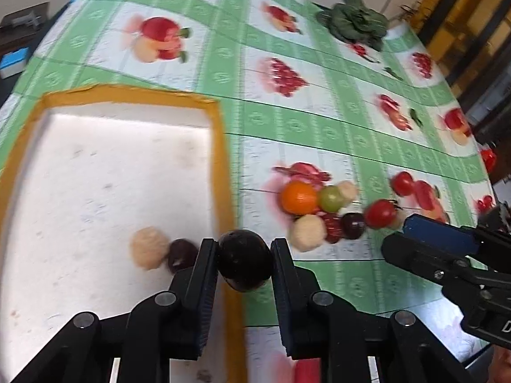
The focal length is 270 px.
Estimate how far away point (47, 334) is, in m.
0.140
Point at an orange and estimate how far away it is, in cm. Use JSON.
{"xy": [297, 198], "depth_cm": 23.6}
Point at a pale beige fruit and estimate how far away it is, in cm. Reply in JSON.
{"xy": [349, 190], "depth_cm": 27.1}
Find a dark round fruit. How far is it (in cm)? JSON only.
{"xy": [351, 222], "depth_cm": 24.5}
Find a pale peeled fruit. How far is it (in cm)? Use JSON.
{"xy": [149, 242], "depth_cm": 19.4}
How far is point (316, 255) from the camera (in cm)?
24.0
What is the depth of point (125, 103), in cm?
24.2
